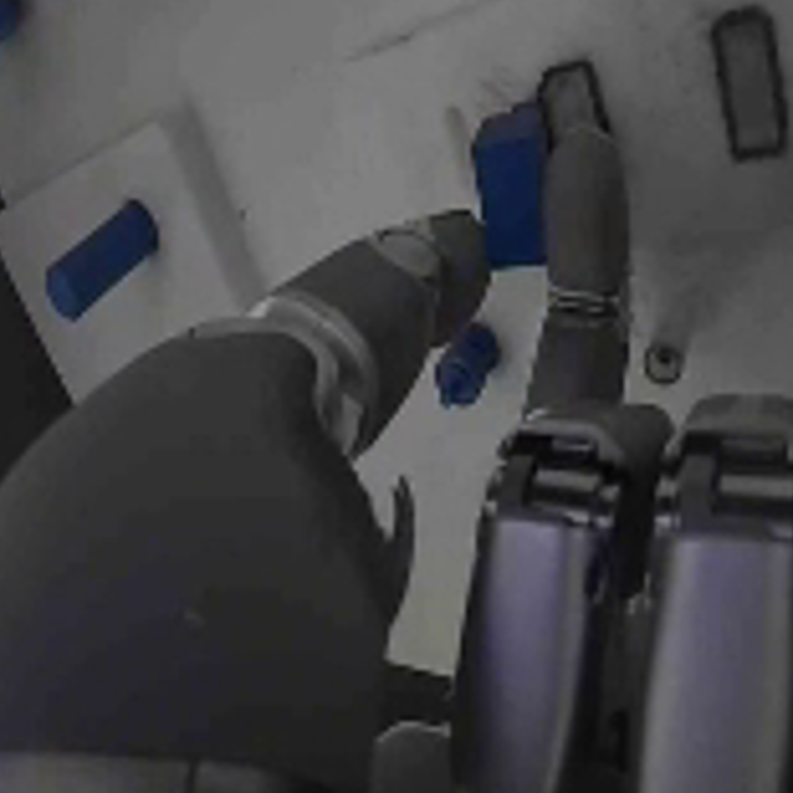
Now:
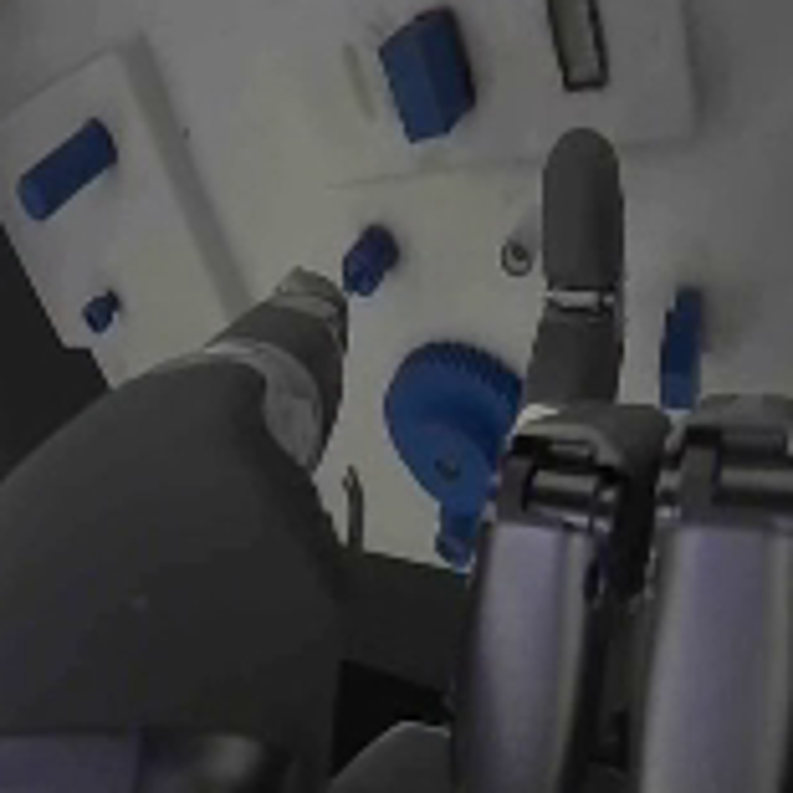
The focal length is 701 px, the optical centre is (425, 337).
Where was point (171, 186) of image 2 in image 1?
[224, 278]
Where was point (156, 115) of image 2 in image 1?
[206, 194]
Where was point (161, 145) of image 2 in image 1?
[212, 230]
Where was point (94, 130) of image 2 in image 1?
[134, 213]
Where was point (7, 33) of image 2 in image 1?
[34, 101]
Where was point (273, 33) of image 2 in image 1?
[358, 94]
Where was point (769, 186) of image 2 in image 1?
out of view
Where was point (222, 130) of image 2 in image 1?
[287, 212]
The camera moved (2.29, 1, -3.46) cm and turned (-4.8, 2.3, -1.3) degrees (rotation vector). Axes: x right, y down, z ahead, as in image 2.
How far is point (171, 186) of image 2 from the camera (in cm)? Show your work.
Same point in image 1: (224, 278)
Lens distortion: too large to triangulate
Depth by eye ≈ 24.9 cm
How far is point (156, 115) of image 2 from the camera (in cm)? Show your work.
Same point in image 1: (206, 194)
Lens distortion: too large to triangulate
Depth by eye ≈ 24.0 cm
